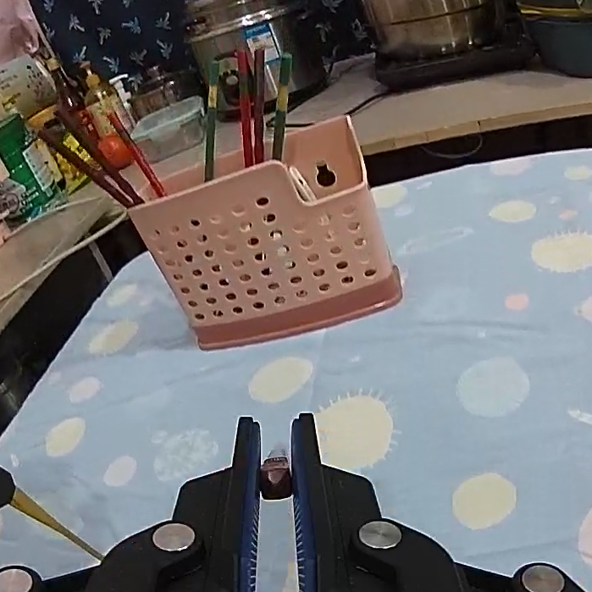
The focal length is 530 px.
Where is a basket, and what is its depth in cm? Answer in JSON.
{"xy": [253, 261], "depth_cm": 40.7}
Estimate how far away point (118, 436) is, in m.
0.41
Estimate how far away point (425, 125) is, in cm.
65.5
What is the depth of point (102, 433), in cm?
42.0
